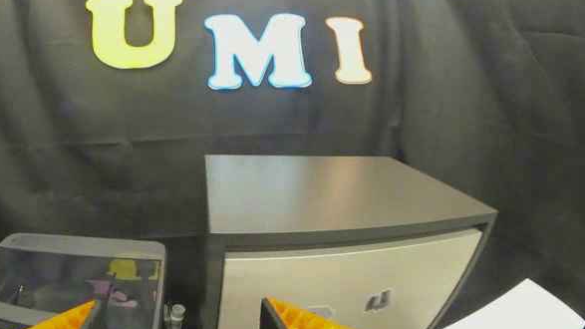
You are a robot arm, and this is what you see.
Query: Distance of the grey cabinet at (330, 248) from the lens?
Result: The grey cabinet at (330, 248) sits about 13.7 inches away.
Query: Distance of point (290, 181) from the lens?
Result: Point (290, 181) sits about 19.1 inches away.
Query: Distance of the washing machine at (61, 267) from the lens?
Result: The washing machine at (61, 267) sits about 18.4 inches away.
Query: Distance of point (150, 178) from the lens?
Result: Point (150, 178) sits about 38.8 inches away.
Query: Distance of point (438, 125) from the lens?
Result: Point (438, 125) sits about 46.6 inches away.
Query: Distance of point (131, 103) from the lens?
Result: Point (131, 103) sits about 37.1 inches away.
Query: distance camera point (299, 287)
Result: Approximately 14.0 inches.
